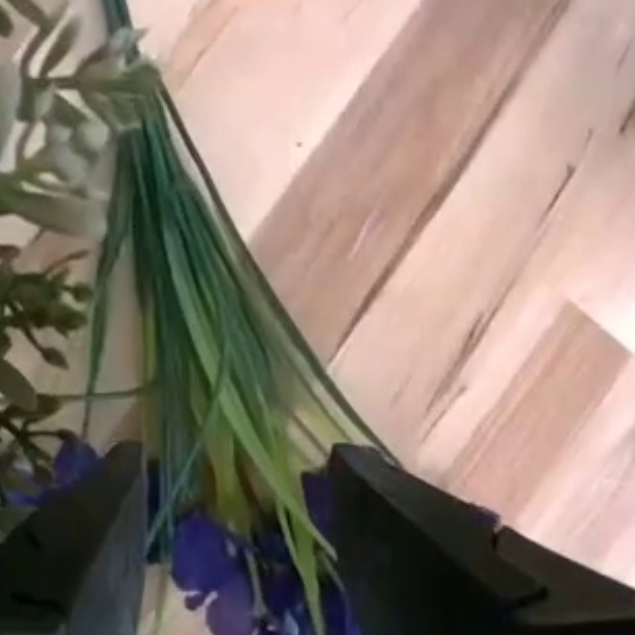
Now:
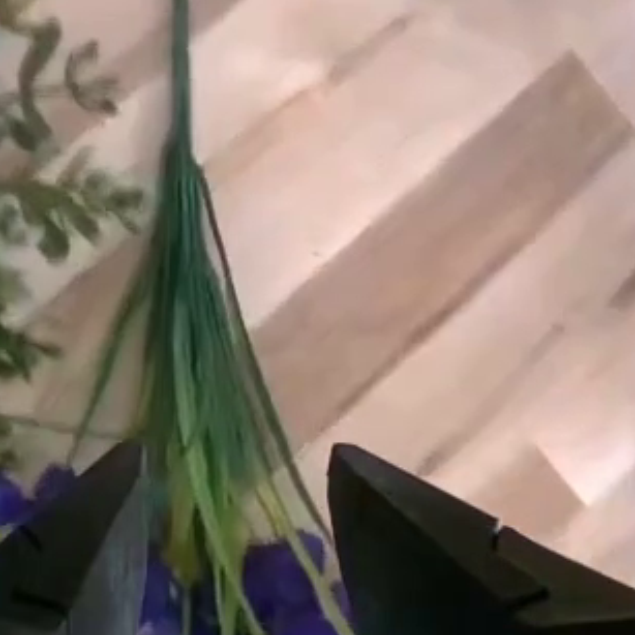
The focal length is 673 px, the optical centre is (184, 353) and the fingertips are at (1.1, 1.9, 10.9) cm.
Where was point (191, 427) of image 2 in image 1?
[214, 363]
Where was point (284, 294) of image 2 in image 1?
[275, 194]
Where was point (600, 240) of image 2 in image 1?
[595, 64]
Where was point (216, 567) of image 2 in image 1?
[279, 507]
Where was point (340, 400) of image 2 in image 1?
[361, 295]
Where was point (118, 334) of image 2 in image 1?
[105, 280]
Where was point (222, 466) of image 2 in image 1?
[259, 397]
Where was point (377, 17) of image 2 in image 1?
out of view
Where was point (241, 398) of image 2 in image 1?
[257, 316]
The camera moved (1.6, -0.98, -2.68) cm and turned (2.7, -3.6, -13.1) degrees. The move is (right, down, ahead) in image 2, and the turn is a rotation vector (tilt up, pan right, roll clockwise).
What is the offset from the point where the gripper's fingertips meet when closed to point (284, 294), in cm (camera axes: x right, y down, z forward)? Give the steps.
Same point in image 1: (275, 194)
Lens distortion: small
Without the rotation = (275, 194) rotated by (-2.7, 3.6, 13.1) degrees = (347, 255)
Parallax in x = 347 − 284 = 63 px
Pixels from centre = 347 − 184 = 163 px
Depth = (focal length × move right − pixels from centre × move ahead) ÷ parallax = (673 × 1.6 − 163 × (-2.68)) ÷ 63 = (1076.8 − (-436.84)) ÷ 63 = 1513.64 ÷ 63 = 24.0 cm
Right of the camera = (x − centre x) × depth ÷ focal length = (284 − 184) × 24.0 ÷ 673 = 3.6 cm
Down from the camera = (y − centre y) × depth ÷ focal length = (294 − 353) × 24.0 ÷ 673 = -2.1 cm
From the fingertips = (right, down, depth) − fingertips = (3.6, -2.1, 24.0) − (1.1, 1.9, 10.9) = (2.5, -4.0, 13.1) cm
Between the fingers? no
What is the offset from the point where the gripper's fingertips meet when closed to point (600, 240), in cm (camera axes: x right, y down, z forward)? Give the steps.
Same point in image 1: (595, 64)
Lens distortion: small
Without the rotation = (595, 64) rotated by (-2.7, 3.6, 13.1) degrees = (702, 196)
Parallax in x = 702 − 600 = 102 px
Pixels from centre = 702 − 184 = 518 px
Depth = (focal length × move right − pixels from centre × move ahead) ÷ parallax = (673 × 1.6 − 518 × (-2.68)) ÷ 102 = (1076.8 − (-1388.24)) ÷ 102 = 2465.04 ÷ 102 = 24.2 cm
Right of the camera = (x − centre x) × depth ÷ focal length = (600 − 184) × 24.2 ÷ 673 = 15.0 cm
Down from the camera = (y − centre y) × depth ÷ focal length = (240 − 353) × 24.2 ÷ 673 = -4.1 cm
From the fingertips = (right, down, depth) − fingertips = (15.0, -4.1, 24.2) − (1.1, 1.9, 10.9) = (13.9, -6.0, 13.3) cm
Between the fingers? no
